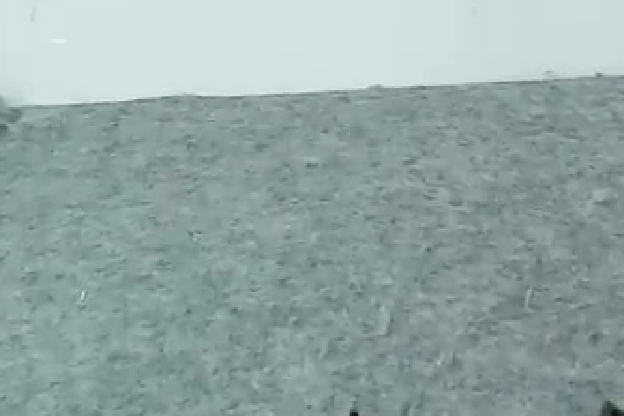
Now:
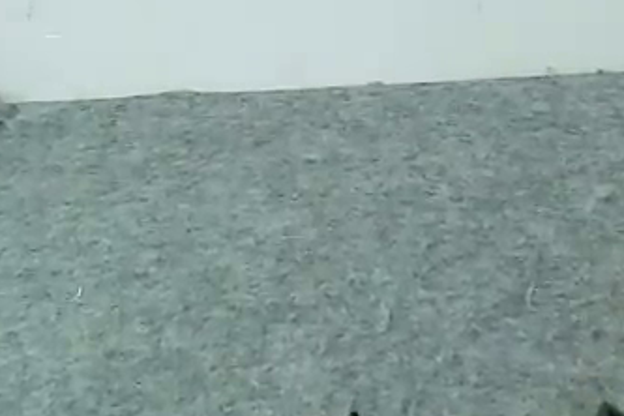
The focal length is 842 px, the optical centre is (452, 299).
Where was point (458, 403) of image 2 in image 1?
[457, 406]
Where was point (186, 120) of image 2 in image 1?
[188, 124]
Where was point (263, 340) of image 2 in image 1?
[265, 343]
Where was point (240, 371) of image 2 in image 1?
[242, 374]
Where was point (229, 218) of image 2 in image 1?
[231, 222]
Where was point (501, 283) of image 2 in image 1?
[500, 287]
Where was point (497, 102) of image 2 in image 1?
[496, 106]
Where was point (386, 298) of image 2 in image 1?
[387, 302]
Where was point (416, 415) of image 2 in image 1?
out of view
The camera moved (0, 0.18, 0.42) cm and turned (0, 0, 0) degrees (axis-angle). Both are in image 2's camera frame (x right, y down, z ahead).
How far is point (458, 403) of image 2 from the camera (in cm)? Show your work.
In image 1: (457, 406)
Lens distortion: small
Without the rotation = (457, 406) rotated by (0, 0, 0) degrees = (457, 406)
Parallax in y = 406 - 403 = 3 px, too small to triangulate
Depth ≈ 33.0 cm
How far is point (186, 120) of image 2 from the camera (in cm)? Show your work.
In image 1: (188, 124)
Lens distortion: small
Without the rotation = (188, 124) rotated by (0, 0, 0) degrees = (188, 124)
Parallax in y = 124 - 120 = 4 px, too small to triangulate
Depth ≈ 49.6 cm
